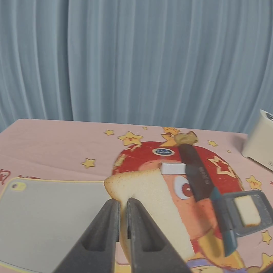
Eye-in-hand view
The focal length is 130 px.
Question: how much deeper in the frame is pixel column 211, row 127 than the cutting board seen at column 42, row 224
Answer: The difference in camera distance, pixel column 211, row 127 minus the cutting board seen at column 42, row 224, is 97.9 centimetres.

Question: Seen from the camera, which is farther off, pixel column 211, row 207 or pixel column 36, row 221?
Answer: Between pixel column 211, row 207 and pixel column 36, row 221, the one lying at greater depth is pixel column 211, row 207.

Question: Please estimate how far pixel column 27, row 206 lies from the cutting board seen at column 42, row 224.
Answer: The cutting board seen at column 42, row 224 lies at a distance from pixel column 27, row 206 of about 5.5 centimetres.

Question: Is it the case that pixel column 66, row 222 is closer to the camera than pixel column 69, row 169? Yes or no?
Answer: Yes.

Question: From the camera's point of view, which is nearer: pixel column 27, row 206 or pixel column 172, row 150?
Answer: Between pixel column 172, row 150 and pixel column 27, row 206, the nearer to the camera turns out to be pixel column 27, row 206.

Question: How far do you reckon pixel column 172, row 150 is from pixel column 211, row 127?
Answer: The segment joining pixel column 172, row 150 and pixel column 211, row 127 has a length of 94.6 centimetres.

